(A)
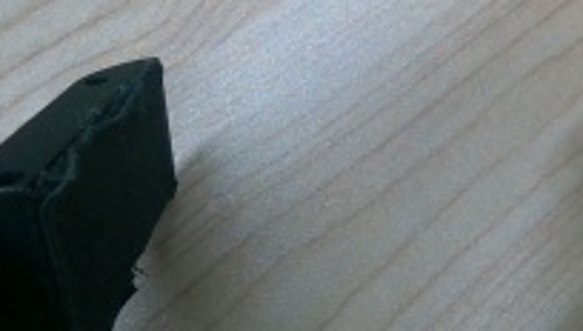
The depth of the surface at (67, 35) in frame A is twelve centimetres.
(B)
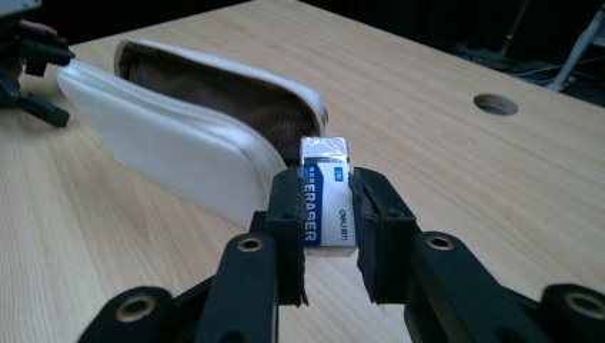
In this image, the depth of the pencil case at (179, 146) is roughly twenty centimetres.
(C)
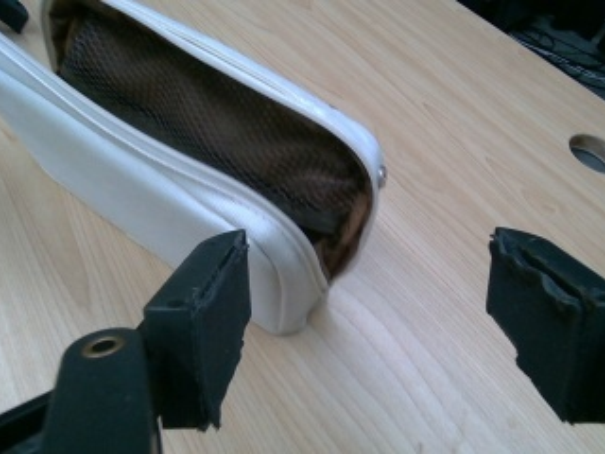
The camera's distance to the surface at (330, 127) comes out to seventeen centimetres.
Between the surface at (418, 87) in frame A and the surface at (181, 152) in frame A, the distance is four centimetres.
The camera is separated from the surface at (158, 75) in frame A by nine centimetres.
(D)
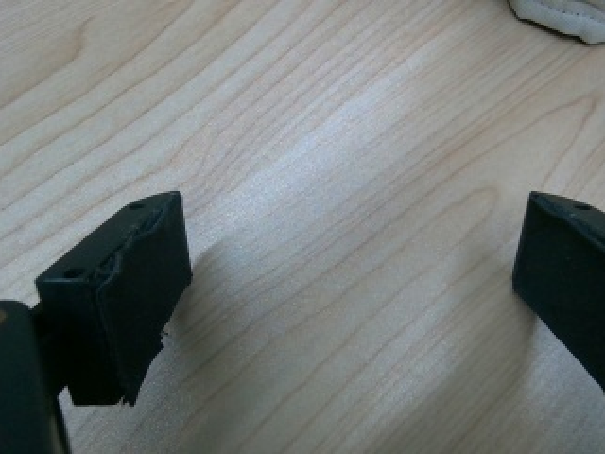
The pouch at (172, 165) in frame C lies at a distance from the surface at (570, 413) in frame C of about thirteen centimetres.
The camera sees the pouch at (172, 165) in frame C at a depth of fifteen centimetres.
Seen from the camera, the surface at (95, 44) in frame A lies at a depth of twelve centimetres.
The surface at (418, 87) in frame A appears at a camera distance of eleven centimetres.
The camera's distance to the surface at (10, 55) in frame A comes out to twelve centimetres.
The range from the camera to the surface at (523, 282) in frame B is twenty-one centimetres.
